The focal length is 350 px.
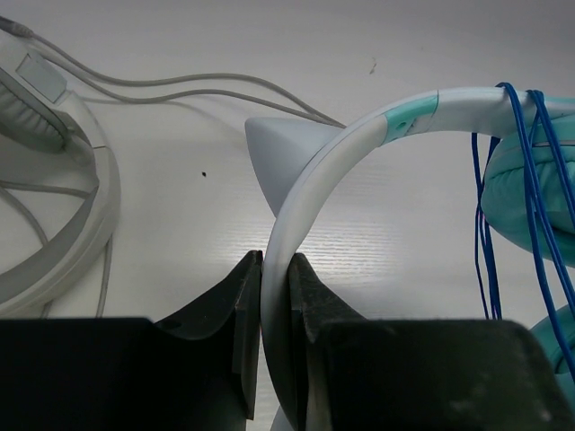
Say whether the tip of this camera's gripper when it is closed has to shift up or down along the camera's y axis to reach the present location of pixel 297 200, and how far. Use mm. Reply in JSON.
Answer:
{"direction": "up", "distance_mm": 23}

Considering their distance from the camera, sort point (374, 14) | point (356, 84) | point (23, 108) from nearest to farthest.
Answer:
point (23, 108)
point (356, 84)
point (374, 14)

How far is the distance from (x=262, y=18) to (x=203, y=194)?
220 millimetres

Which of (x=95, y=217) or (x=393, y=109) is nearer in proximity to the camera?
(x=393, y=109)

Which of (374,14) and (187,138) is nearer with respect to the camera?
(187,138)

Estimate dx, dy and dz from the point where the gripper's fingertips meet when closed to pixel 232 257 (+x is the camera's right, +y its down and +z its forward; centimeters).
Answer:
(-4.0, 1.3, 13.2)

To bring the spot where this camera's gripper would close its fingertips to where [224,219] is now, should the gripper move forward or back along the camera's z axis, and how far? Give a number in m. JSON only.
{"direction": "forward", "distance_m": 0.142}

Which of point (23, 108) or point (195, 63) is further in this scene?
point (195, 63)

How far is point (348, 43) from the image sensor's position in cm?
39.3

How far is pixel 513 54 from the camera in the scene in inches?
17.51

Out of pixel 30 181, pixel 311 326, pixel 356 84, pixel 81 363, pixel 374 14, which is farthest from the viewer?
pixel 374 14

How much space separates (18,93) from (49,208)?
0.088 m

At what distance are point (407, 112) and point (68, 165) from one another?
0.264 metres

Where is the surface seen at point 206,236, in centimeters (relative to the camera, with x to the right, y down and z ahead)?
(-6.8, 1.3, 28.3)

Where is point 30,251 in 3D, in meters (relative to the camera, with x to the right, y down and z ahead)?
(-0.189, 0.023, 0.253)

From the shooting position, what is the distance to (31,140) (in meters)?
0.237

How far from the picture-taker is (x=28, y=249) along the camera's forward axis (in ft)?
0.831

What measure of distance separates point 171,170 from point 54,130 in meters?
0.087

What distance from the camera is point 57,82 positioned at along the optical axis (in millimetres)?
231

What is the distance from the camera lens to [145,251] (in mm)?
269

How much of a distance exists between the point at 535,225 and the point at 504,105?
49mm

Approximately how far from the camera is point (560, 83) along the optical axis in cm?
44.2

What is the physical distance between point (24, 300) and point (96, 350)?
8.86 inches

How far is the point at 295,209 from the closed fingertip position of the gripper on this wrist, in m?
0.030

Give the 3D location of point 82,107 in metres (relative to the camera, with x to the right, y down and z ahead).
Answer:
(-0.144, -0.078, 0.241)

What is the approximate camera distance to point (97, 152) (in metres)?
0.237

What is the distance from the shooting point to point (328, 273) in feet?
0.960
